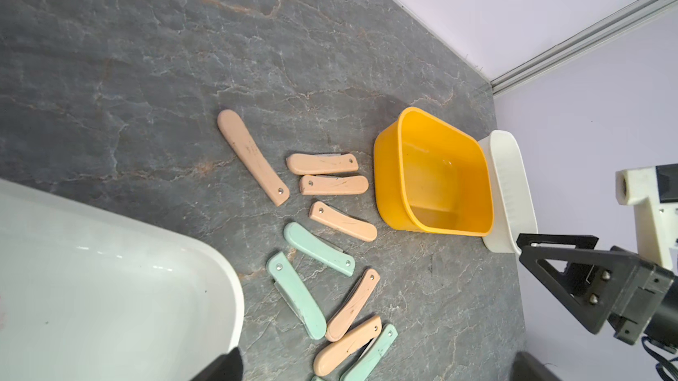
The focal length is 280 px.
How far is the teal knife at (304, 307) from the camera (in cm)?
28.6
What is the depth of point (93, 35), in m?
0.22
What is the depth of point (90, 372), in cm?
18.8
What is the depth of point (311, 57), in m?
0.36
